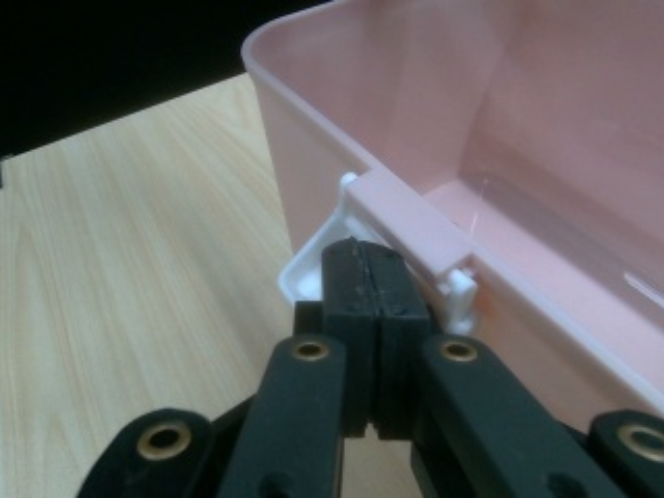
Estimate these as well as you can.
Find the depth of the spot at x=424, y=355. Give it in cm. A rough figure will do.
Approximately 7 centimetres.

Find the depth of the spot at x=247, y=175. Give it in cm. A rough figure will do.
Approximately 31 centimetres.

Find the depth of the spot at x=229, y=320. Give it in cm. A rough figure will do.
Approximately 23 centimetres.

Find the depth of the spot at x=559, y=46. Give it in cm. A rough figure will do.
Approximately 22 centimetres.

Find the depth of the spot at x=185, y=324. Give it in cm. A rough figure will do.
Approximately 23 centimetres.

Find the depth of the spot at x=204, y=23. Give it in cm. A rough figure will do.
Approximately 45 centimetres.

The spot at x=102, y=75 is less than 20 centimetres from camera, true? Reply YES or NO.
NO.

